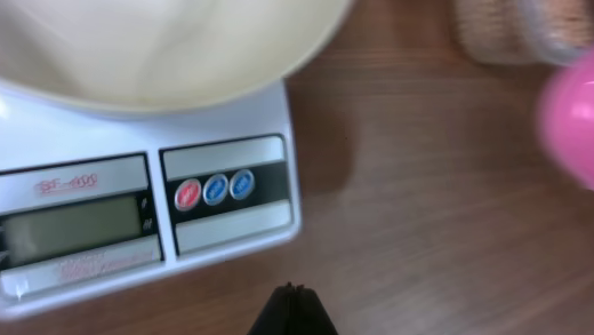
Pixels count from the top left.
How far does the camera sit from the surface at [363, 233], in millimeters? It's 257 millimeters away.
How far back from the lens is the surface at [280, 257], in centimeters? Looks like 22.7 centimeters.
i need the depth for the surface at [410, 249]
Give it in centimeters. I'd estimate 27.6 centimeters.
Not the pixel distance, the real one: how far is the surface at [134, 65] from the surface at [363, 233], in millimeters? Approximately 176 millimeters.
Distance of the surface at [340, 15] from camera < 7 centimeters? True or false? False
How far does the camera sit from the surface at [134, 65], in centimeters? 15.9 centimeters from the camera.
